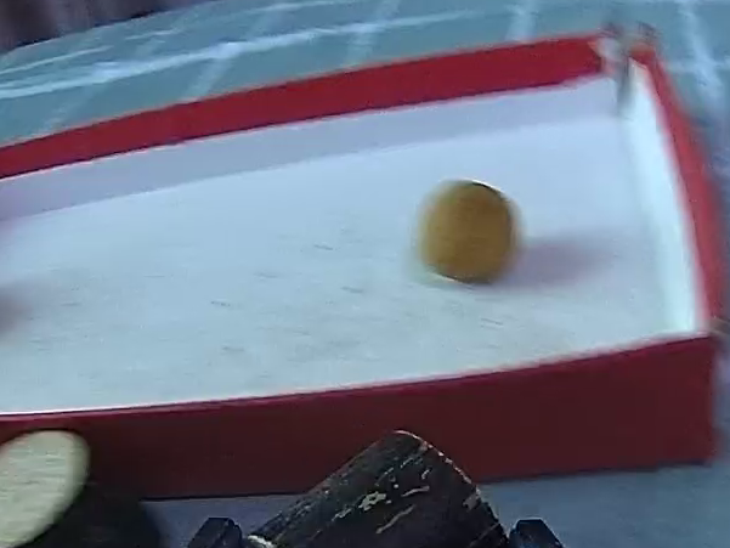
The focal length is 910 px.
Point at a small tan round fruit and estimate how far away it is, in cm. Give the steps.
Location: (468, 233)
Edges: (468, 181), (468, 282)
Apparent size = 282 - 181 = 101 px
Actual size ≈ 2.9 cm
Distance from the camera = focal length × actual size / apparent size = 910 × 2.9 / 101 = 26.1 cm
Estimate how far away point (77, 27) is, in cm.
131.7
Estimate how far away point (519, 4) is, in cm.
50.0
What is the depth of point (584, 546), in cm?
17.9
